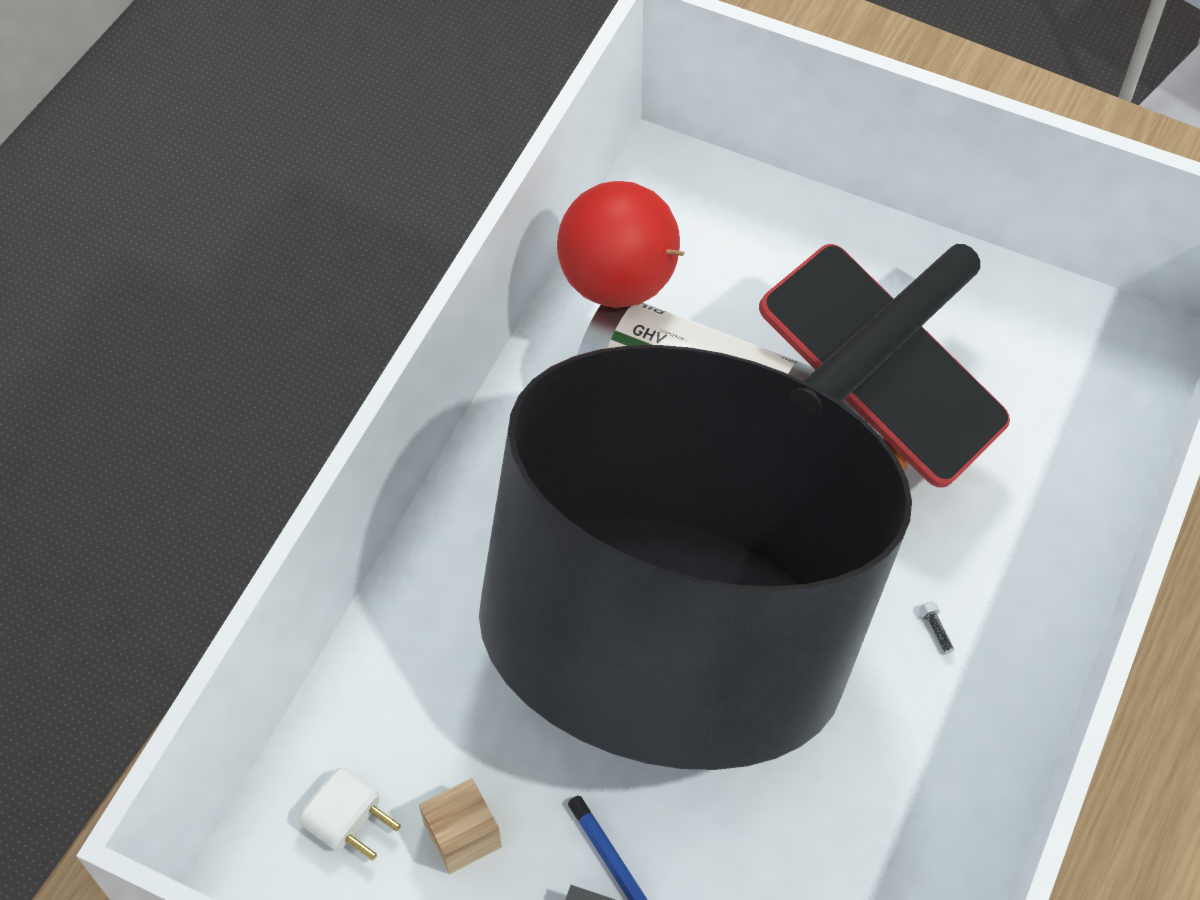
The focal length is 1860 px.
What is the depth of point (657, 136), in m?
1.197
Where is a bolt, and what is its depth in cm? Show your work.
Location: (936, 624)
Edge pixels: (925, 603), (950, 652)
Size in the image = √((950 - 925)² + (652 - 603)²) = 55 px
Physical size ≈ 3.0 cm
Distance = focal length · physical size / size in the image = 1860 · 3.0 / 55 = 101.5 cm
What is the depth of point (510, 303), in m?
1.093
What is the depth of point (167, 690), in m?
1.989
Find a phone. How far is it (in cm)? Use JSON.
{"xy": [905, 384], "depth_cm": 102.6}
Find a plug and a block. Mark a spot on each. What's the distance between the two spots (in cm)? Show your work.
Plug: at (343, 811), depth ≈ 94.8 cm
Block: at (460, 825), depth ≈ 93.0 cm
Difference in the image plane ≈ 6.1 cm
Depth difference = 94.8 - 93.0 = 1.8 cm
Distance = √(difference in the image plane² + depth difference²) = √(6.1² + 1.8²) = 6.4 cm
